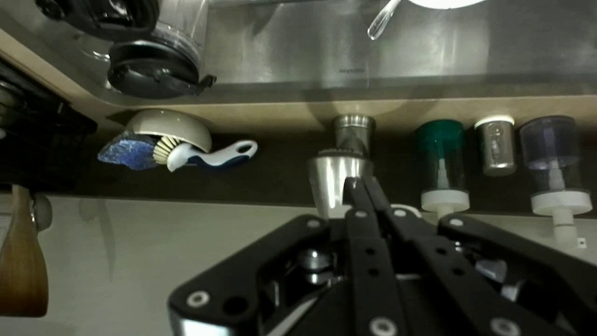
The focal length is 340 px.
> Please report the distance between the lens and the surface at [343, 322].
Approximately 0.08m.
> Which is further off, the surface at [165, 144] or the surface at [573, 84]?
The surface at [165, 144] is deeper.
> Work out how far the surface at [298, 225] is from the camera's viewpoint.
0.12m from the camera.
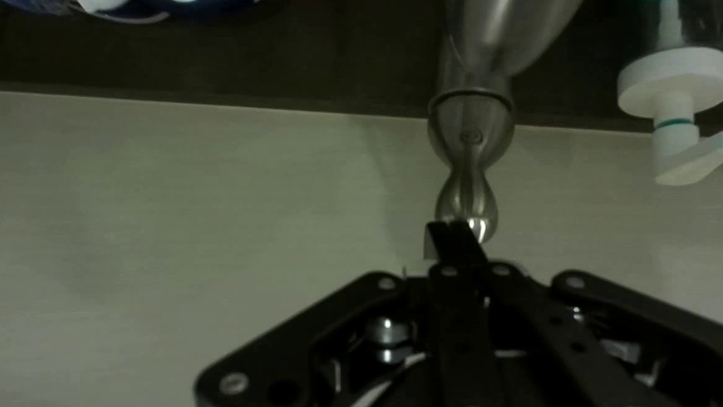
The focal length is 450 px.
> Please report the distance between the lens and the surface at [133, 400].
Approximately 0.45m.
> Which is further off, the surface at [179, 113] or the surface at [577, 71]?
The surface at [179, 113] is deeper.
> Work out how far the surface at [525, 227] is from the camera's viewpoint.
0.38m from the camera.
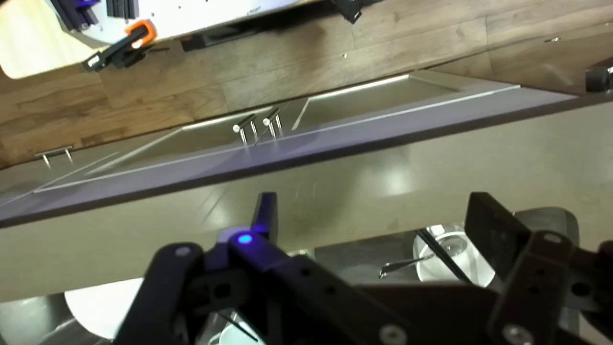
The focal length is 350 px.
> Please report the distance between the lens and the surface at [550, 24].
Approximately 1.61m.
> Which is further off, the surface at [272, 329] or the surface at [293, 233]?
The surface at [293, 233] is deeper.
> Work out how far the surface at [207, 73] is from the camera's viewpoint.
1.78m from the camera.
